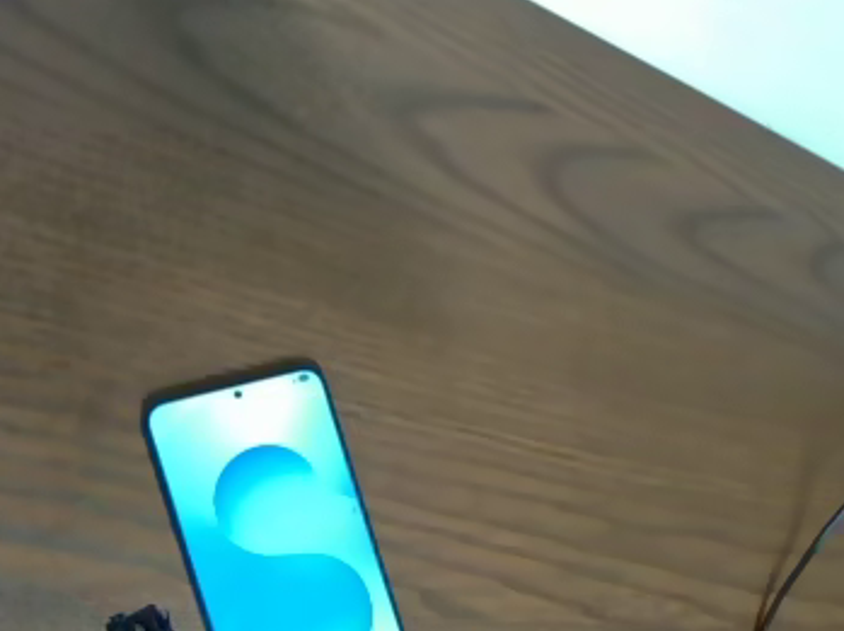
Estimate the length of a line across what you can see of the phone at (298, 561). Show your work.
Actual span ≈ 7.3 cm
Edges: (196, 594), (373, 538)
Apparent span = √((373 - 196)² + (594 - 538)²) = 186 px
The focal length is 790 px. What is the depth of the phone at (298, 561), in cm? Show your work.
Distance from the camera = focal length × actual span / apparent span = 790 × 7.3 / 186 = 31.0 cm
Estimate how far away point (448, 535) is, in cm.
37.3
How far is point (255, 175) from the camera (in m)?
0.347
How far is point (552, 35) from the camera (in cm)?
46.1
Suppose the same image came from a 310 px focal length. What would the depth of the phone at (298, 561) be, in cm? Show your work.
Distance from the camera = focal length × actual span / apparent span = 310 × 7.3 / 186 = 12.2 cm
